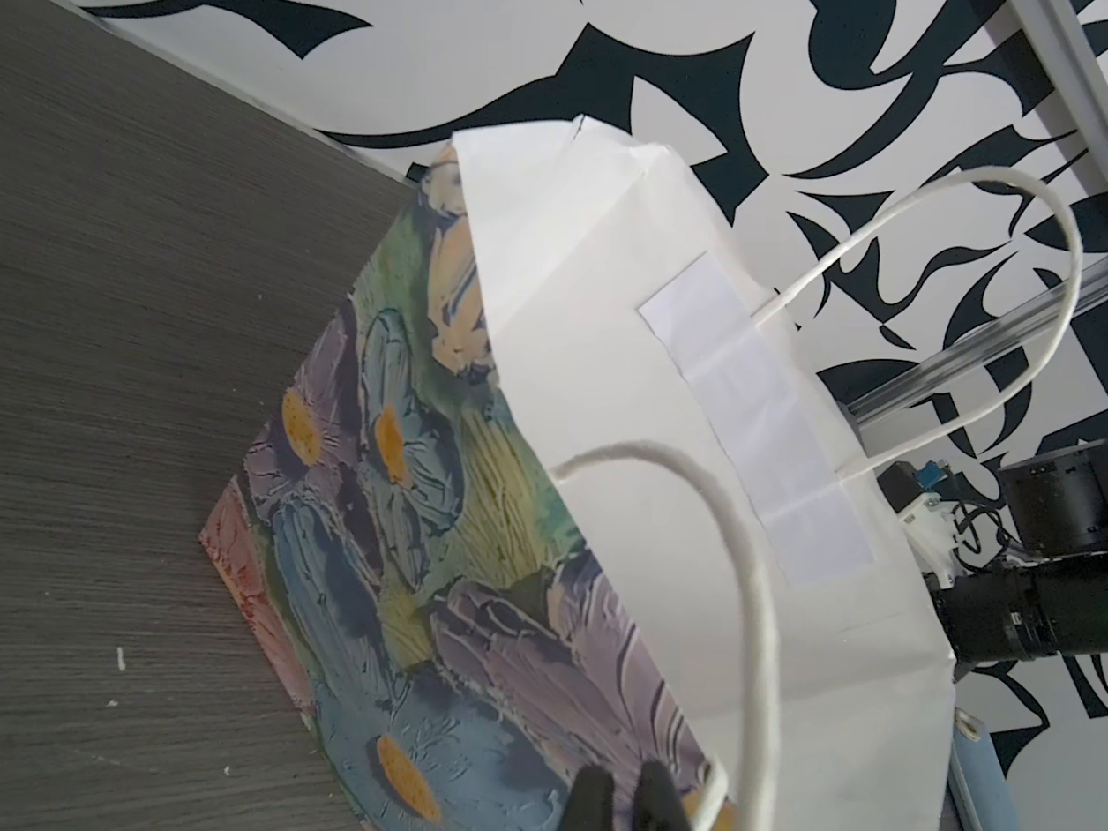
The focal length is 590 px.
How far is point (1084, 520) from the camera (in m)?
0.363
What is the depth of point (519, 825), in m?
0.201
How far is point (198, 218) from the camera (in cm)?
38.2
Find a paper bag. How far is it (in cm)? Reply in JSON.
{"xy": [475, 609], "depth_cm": 17.6}
